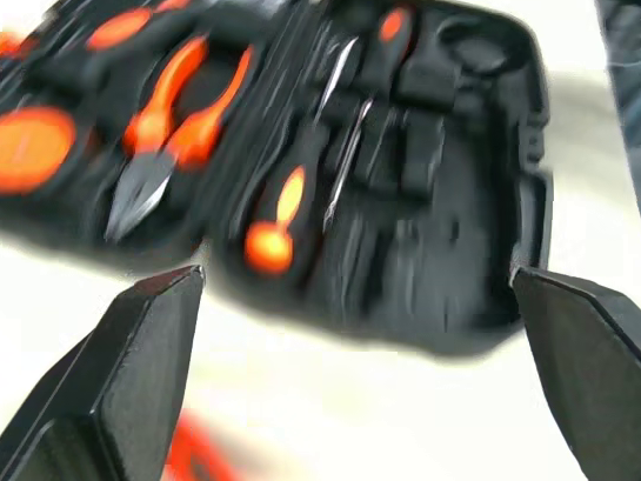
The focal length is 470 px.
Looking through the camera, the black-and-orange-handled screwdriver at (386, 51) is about 28.6 centimeters away.
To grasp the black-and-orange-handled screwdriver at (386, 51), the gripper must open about 2.3 centimeters.
